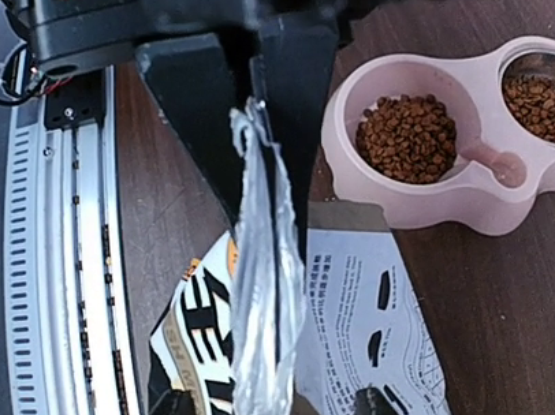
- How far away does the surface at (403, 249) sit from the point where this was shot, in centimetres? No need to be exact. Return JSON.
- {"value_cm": 39}
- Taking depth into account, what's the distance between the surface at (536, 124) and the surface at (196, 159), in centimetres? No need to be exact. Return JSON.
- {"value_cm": 39}
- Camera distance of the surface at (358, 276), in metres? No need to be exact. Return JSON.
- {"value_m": 0.19}
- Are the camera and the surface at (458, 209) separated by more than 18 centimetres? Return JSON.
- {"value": true}
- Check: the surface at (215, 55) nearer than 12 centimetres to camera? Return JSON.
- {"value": true}
